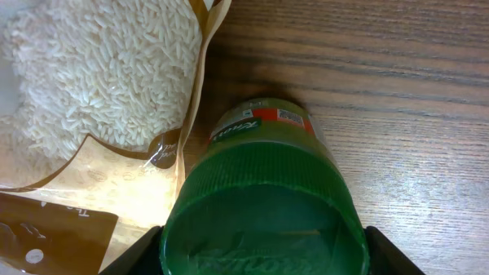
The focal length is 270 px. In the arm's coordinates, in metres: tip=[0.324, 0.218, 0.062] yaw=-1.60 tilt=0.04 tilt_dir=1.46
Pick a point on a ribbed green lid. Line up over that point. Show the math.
Ribbed green lid: pixel (263, 232)
Spot straight below the gripper: (257, 243)
Gap right in the picture ~ 0.002 m
Gap up in the picture ~ 0.014 m
Picture right, in the arm's axes = (cos(yaw), sin(yaw)) = (cos(-1.60), sin(-1.60)) = (-0.029, -1.000)
Picture up, in the arm's axes = (-sin(yaw), cos(yaw)) = (1.000, -0.029)
Move = gap right * picture right + gap up * picture up = 0.002 * (-0.029, -1.000) + 0.014 * (1.000, -0.029) = (0.014, -0.002) m
Goal = tip + move = (0.324, 0.218) + (0.014, -0.002) = (0.338, 0.216) m
Distance to move = sqrt(0.014**2 + (-0.002)**2) = 0.014 m
Lined up before the move (within 0.02 m)? 0.014 < 0.02, so yes
